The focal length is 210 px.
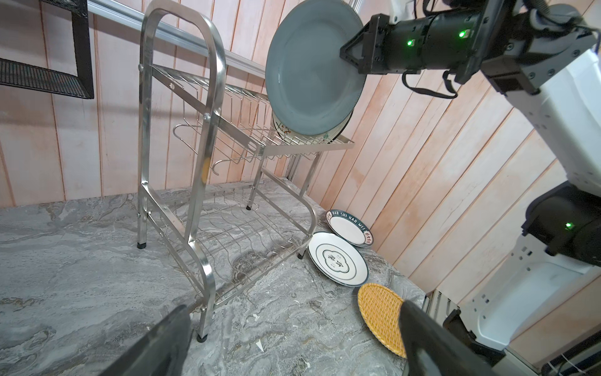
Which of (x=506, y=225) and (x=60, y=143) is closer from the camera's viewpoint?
(x=60, y=143)

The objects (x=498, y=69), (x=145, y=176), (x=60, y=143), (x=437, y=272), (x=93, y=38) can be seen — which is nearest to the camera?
(x=498, y=69)

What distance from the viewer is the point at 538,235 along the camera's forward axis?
1.126 feet

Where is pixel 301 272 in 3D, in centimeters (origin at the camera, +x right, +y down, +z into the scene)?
(1.8, 19.3, 55.6)

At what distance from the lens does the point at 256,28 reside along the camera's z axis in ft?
2.00

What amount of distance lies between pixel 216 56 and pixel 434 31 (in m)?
0.26

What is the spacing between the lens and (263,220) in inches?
26.42

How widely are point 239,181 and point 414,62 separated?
66.0 centimetres

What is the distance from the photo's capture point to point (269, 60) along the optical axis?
0.42 meters

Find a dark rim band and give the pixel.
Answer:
(355, 219)

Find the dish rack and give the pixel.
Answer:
(305, 148)

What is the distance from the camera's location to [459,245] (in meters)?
0.68

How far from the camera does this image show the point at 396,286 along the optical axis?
658mm

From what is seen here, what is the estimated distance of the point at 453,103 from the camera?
0.65m

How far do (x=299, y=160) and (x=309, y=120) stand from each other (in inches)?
23.89

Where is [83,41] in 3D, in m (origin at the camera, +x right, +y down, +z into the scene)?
(-0.309, -0.210, 0.309)

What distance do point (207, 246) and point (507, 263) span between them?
2.000 ft

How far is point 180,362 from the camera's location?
0.08 meters

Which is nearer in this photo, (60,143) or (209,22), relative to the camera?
(209,22)
